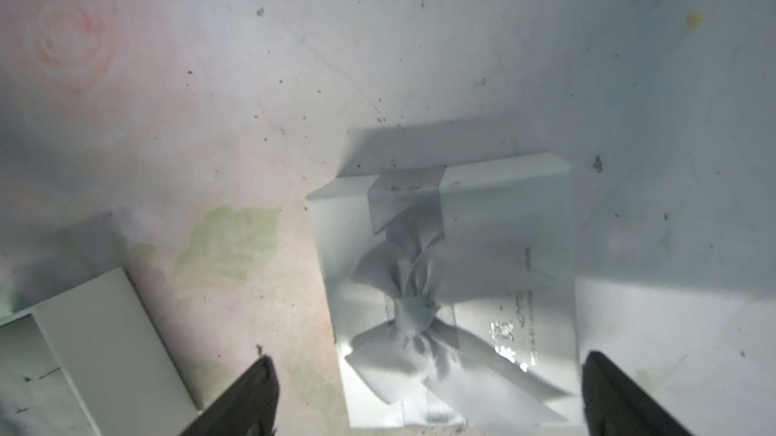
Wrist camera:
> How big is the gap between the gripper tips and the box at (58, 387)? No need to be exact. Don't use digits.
one hundred fifty-seven millimetres
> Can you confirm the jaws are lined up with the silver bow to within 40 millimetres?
yes
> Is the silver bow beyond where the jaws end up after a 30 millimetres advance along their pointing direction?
no
